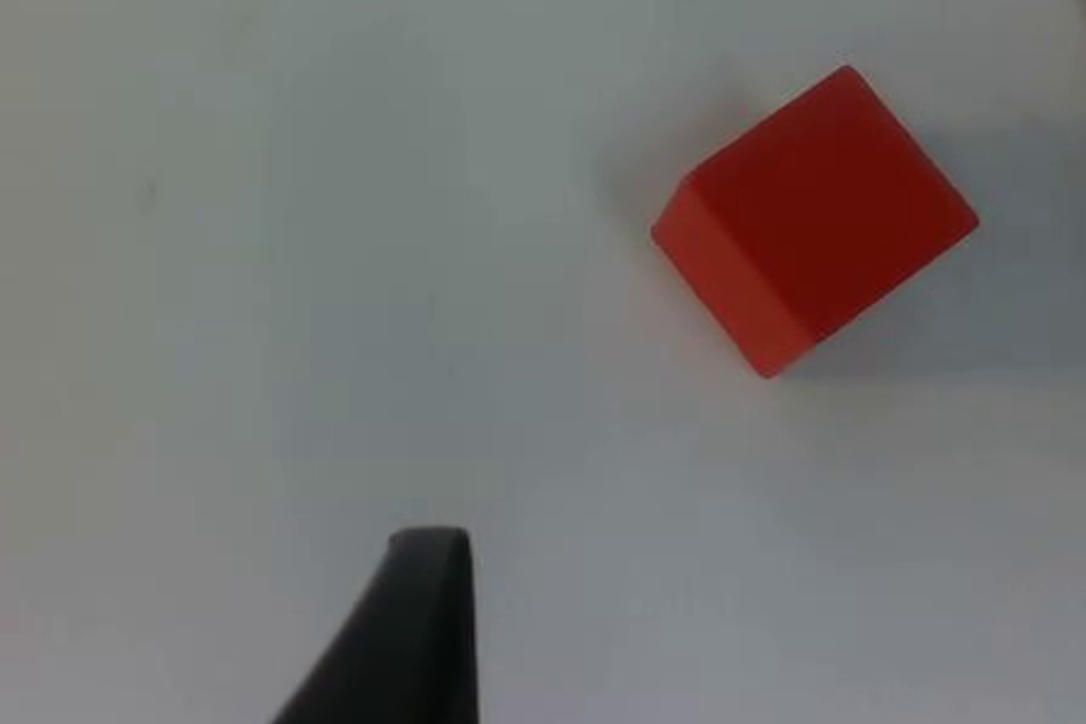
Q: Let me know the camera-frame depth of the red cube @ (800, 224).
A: 33.3 cm
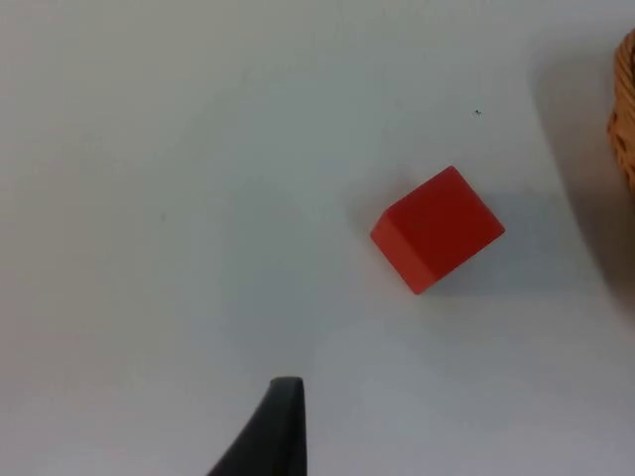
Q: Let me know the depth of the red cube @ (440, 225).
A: 33.0 cm
